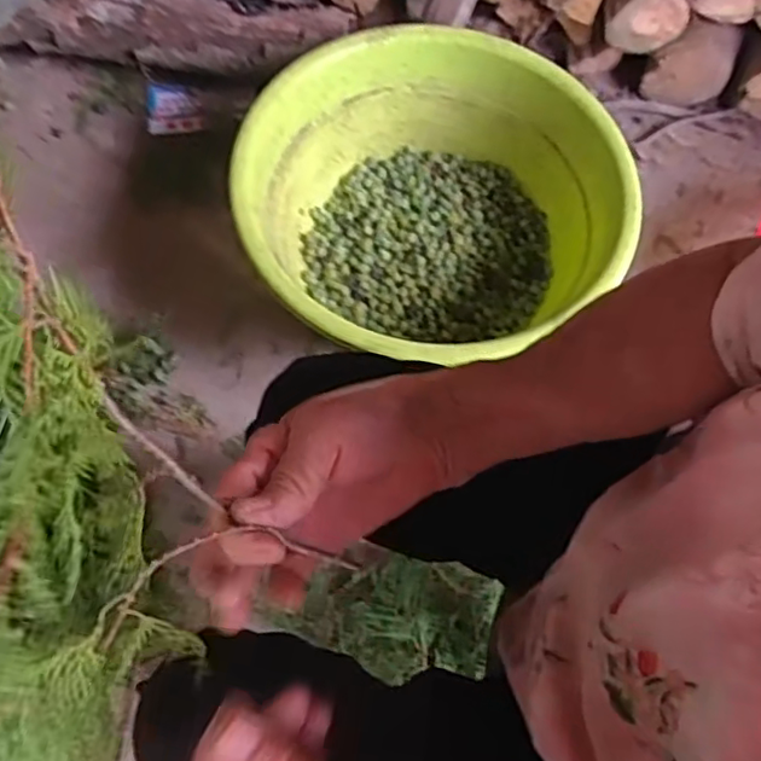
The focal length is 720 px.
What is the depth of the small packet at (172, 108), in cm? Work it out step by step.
Edges: (146, 110), (203, 110)
Actual size ≈ 8.5 cm
Apparent size = 203 − 146 = 57 px
Distance from the camera = focal length × actual size / apparent size = 720 × 8.5 / 57 = 107.4 cm
